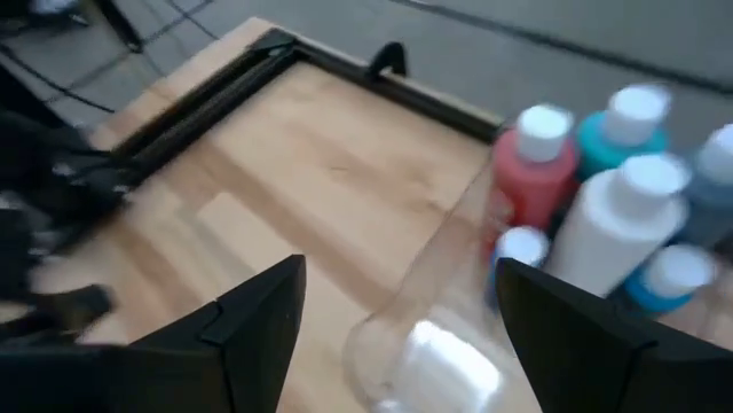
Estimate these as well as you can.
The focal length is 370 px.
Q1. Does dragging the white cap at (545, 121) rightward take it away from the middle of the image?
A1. Yes.

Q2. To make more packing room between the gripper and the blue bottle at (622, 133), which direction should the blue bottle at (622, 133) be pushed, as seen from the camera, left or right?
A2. Right.

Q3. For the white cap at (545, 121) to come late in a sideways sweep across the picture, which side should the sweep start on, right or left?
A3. Left.

